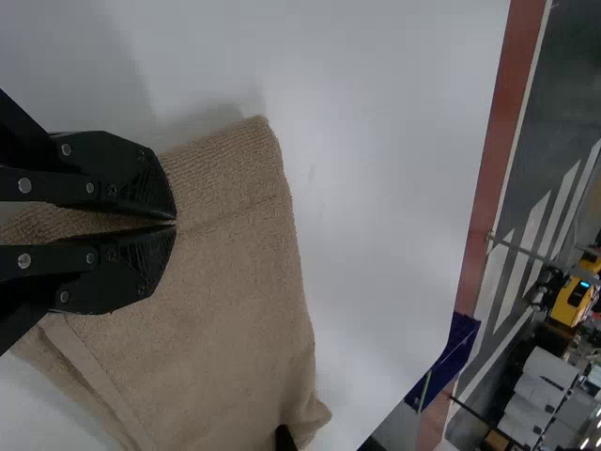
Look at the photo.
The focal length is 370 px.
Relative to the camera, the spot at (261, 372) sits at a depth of 34.1 cm.
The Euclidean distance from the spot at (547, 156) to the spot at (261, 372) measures 425.8 cm.
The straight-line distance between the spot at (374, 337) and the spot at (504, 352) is 740.4 cm.
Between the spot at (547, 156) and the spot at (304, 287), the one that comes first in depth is the spot at (304, 287).
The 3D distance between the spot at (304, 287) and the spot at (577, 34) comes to 370.9 cm.
